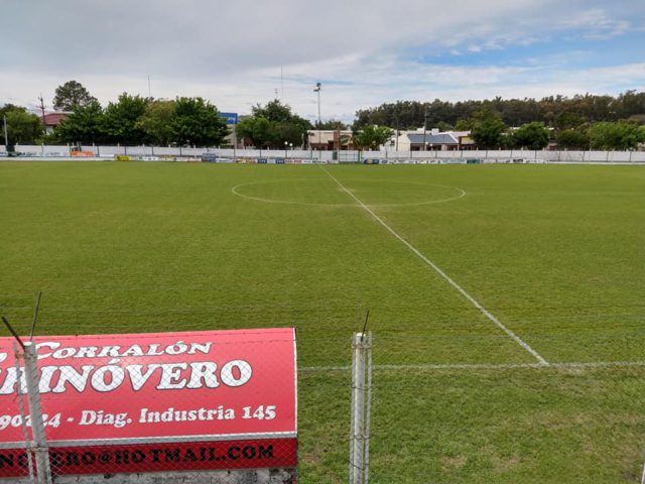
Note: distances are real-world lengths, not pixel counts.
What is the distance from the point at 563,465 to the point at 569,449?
31 centimetres

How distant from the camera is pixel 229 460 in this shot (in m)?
4.13

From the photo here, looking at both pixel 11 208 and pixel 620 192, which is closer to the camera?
pixel 11 208

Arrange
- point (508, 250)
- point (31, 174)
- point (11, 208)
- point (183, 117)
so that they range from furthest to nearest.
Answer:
1. point (183, 117)
2. point (31, 174)
3. point (11, 208)
4. point (508, 250)

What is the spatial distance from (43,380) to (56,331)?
14.1ft

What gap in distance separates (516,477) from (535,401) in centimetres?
161

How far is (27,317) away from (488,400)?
7848 mm

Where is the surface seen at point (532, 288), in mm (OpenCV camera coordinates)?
(4567, 1019, 10734)

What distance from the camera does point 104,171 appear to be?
44.1m

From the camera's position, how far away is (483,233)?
55.5 feet

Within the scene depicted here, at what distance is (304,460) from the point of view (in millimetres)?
5141

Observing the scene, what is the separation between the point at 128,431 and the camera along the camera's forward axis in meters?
4.07

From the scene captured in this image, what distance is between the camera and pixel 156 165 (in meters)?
54.8

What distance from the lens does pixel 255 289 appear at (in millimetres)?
10531

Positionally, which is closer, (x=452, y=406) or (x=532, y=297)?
(x=452, y=406)

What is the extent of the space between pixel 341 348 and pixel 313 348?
1.40ft

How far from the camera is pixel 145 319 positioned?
8766mm

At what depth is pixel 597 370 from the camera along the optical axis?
278 inches

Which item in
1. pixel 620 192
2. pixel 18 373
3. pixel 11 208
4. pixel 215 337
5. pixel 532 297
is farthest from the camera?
pixel 620 192

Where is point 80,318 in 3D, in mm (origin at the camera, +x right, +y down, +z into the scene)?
(-4313, 1354, 8789)

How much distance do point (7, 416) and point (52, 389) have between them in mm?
378

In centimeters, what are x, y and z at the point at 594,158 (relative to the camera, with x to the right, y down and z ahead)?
(4152, -1271, 7550)

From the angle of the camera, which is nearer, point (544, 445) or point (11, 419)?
point (11, 419)
